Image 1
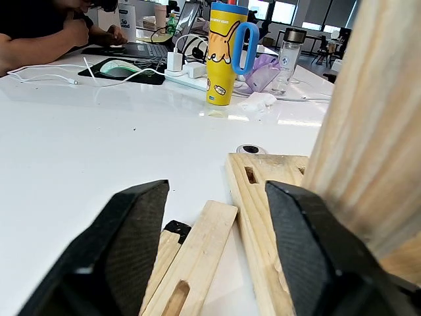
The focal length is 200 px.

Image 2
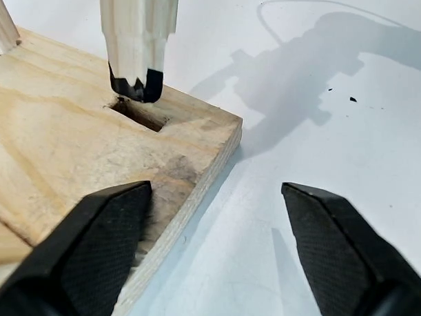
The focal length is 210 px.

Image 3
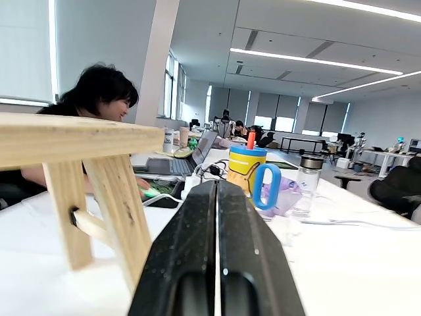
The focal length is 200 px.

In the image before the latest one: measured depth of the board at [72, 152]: 0.111 meters
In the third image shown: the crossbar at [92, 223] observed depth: 0.245 meters
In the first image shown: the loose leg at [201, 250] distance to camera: 0.178 meters
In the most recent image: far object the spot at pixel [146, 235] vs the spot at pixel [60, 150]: the spot at pixel [146, 235]
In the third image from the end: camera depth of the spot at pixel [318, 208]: 0.069 meters
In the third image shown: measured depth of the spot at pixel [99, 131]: 0.144 meters
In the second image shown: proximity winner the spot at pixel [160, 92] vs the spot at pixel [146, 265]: the spot at pixel [146, 265]
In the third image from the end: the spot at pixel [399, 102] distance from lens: 0.064 meters
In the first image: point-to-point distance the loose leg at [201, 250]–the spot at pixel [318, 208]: 0.133 meters
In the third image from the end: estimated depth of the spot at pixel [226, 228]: 0.199 meters
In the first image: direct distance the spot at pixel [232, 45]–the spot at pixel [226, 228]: 0.432 meters
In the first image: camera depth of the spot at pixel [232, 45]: 0.457 meters
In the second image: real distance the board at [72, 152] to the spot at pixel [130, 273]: 0.071 meters
